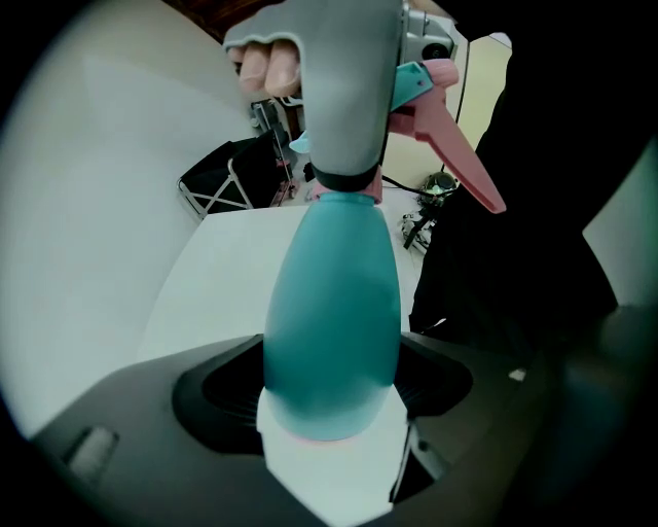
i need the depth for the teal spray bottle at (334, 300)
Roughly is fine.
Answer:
2 inches
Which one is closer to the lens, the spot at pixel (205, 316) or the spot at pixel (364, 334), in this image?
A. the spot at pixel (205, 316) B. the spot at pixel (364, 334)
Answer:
B. the spot at pixel (364, 334)
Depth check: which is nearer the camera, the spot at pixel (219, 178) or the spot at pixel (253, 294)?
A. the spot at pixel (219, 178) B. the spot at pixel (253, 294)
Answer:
B. the spot at pixel (253, 294)
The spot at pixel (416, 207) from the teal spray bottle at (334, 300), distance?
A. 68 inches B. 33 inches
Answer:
A. 68 inches
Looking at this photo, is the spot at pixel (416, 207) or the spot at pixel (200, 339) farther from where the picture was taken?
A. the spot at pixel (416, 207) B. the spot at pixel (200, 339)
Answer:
A. the spot at pixel (416, 207)
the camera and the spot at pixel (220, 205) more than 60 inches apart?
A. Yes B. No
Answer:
B. No
